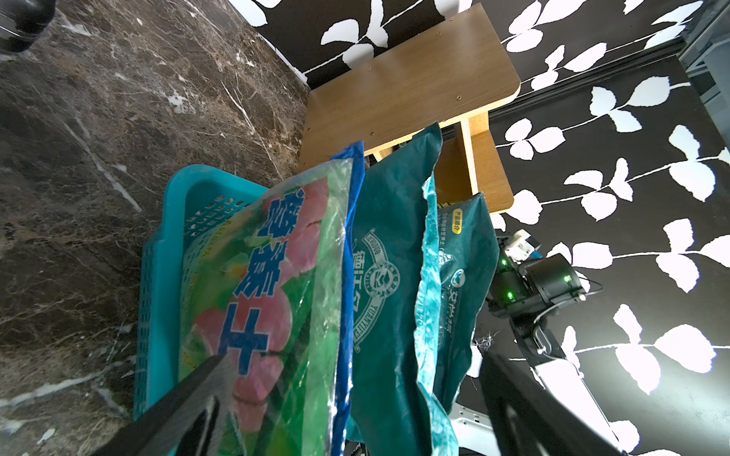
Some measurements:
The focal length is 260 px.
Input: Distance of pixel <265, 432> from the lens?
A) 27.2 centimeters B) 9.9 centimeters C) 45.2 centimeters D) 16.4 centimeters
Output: B
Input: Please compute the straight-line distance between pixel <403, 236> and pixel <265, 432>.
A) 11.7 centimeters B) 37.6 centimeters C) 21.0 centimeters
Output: A
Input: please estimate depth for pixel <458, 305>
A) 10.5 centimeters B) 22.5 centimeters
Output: B
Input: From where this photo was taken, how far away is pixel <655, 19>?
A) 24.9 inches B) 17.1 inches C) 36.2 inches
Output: A
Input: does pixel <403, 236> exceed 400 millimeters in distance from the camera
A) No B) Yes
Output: A
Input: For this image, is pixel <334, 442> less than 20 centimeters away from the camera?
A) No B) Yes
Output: B
